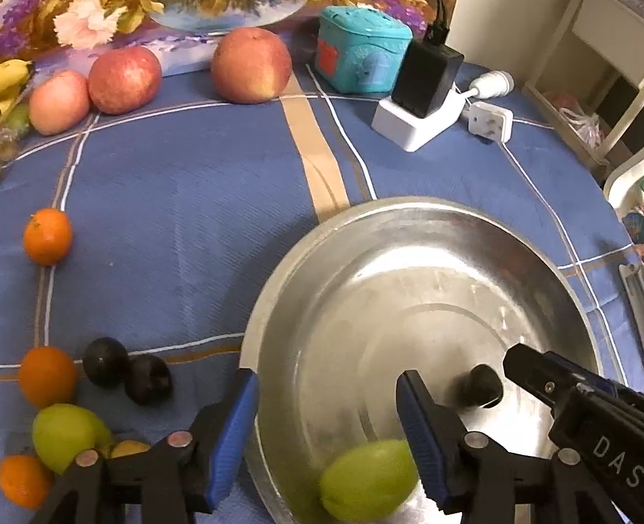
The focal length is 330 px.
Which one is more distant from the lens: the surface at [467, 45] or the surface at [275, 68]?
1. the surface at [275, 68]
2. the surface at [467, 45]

2

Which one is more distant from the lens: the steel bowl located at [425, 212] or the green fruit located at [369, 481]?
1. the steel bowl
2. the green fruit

1

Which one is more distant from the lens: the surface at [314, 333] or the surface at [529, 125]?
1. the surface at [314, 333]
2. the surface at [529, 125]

2

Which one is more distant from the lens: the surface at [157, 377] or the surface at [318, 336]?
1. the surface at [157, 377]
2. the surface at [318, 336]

2

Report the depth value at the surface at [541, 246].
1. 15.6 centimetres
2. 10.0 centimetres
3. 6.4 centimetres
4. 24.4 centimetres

4

